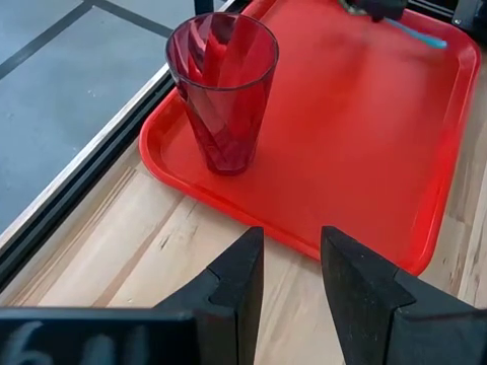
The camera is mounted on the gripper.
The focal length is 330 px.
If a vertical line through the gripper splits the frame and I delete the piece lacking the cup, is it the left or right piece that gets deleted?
right

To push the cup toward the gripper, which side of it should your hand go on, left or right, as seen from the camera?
left

